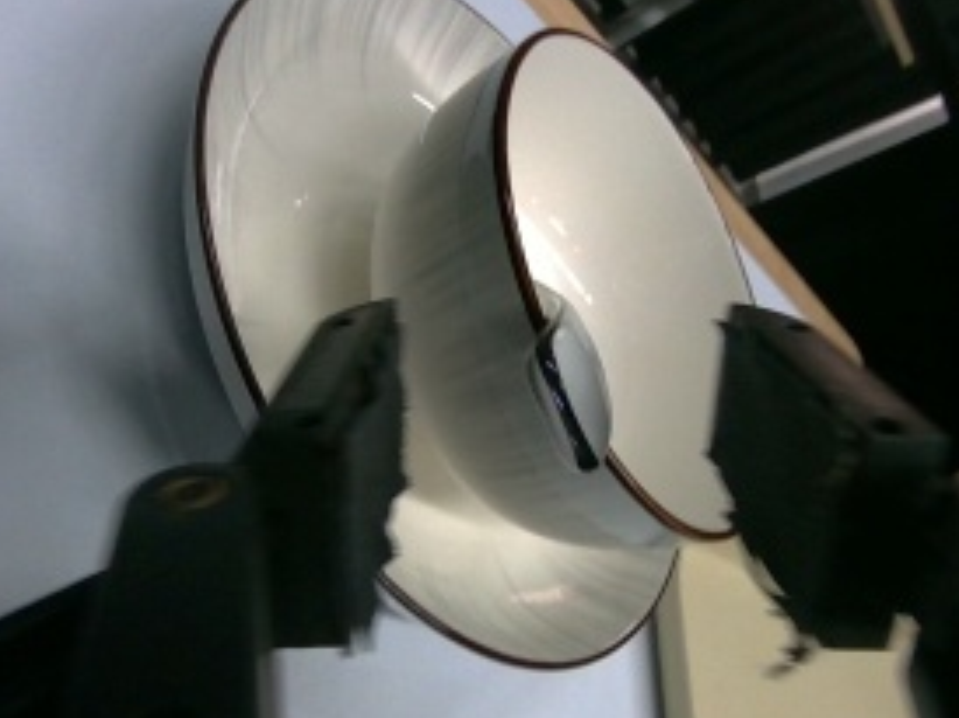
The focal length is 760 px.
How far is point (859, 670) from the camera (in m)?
0.41
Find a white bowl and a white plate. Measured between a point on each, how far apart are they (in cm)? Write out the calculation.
White bowl: pixel (579, 246), depth ~ 21.9 cm
White plate: pixel (348, 47), depth ~ 20.2 cm
Offset across the image ~ 8.1 cm
Depth offset = 21.9 - 20.2 = 1.7 cm
Total distance = sqrt(offset across the image**2 + depth offset**2) = sqrt(8.1**2 + 1.7**2) = 8.3 cm
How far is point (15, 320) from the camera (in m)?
0.12
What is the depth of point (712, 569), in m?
0.30
